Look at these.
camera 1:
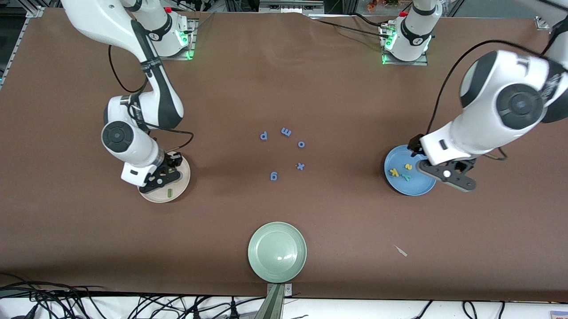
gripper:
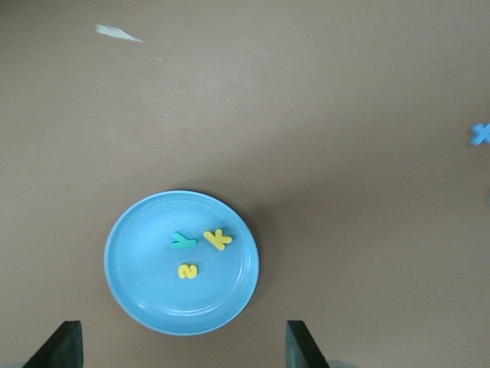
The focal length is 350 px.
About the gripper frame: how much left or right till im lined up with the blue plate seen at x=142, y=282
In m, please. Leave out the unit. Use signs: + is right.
-0.08

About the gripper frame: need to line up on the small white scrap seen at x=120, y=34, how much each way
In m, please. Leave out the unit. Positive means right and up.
-0.09, +0.23

